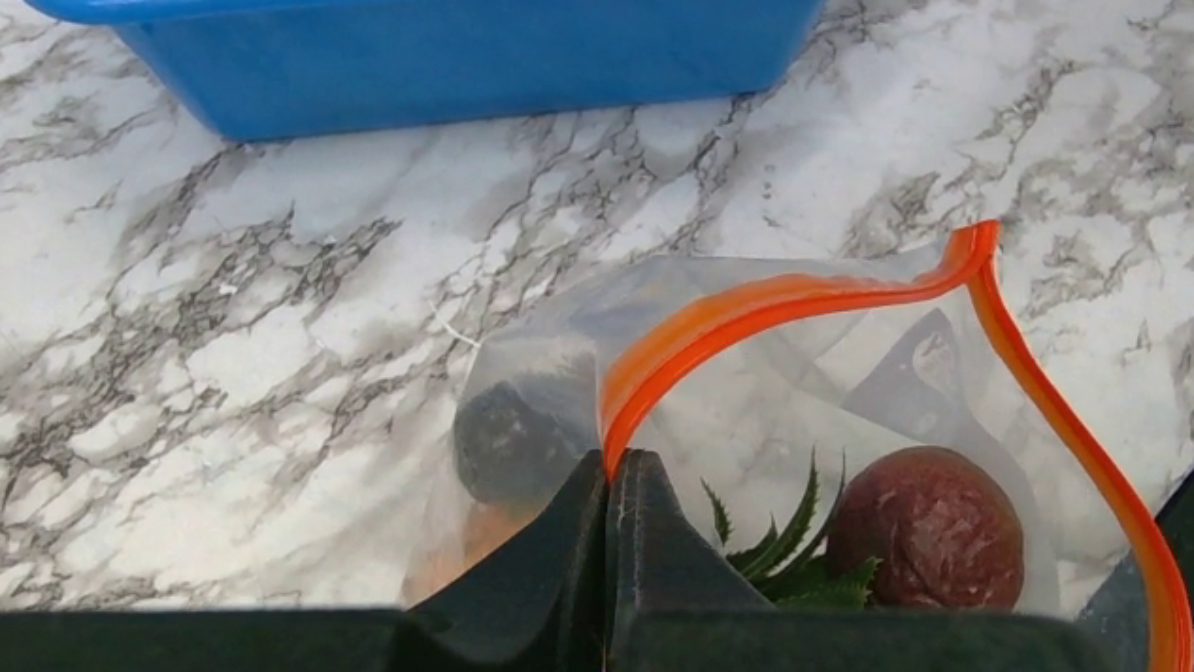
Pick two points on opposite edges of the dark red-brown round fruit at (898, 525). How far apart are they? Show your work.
Real span: about 5.3 cm
Opposite edges: (830, 523), (1022, 530)
Span in pixels = sqrt((1022 - 830)^2 + (530 - 523)^2) = 192 px
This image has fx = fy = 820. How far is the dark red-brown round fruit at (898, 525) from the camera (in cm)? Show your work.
Depth = focal length * real span / span in pixels = 820 * 5.3 / 192 = 22.6 cm
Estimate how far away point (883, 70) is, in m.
0.509
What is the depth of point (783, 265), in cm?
43.7
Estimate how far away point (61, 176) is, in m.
0.424
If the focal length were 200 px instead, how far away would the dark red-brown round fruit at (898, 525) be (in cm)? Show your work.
Depth = focal length * real span / span in pixels = 200 * 5.3 / 192 = 5.5 cm
